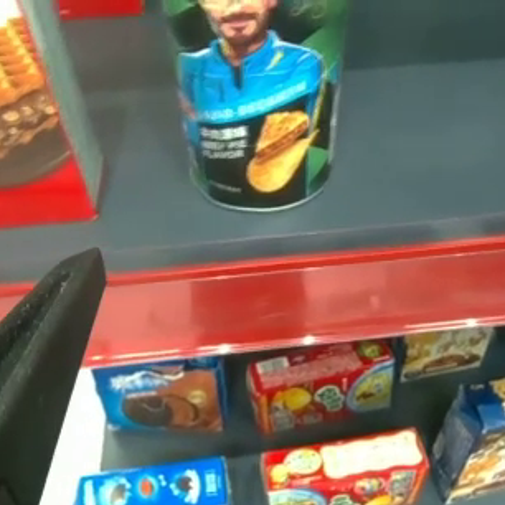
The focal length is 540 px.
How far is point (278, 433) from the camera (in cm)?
57.2
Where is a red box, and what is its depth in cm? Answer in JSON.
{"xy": [330, 479], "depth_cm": 46.1}
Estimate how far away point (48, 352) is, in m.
0.098
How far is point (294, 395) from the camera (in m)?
0.535
